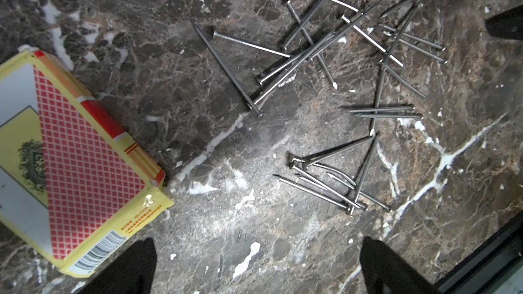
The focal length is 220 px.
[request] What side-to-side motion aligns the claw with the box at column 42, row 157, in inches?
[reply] left by 4.5 in
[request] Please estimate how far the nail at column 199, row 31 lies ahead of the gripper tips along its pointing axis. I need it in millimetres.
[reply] 98 mm
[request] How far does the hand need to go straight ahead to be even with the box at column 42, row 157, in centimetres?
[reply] 3.5 cm
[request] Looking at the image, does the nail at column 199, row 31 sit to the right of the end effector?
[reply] no
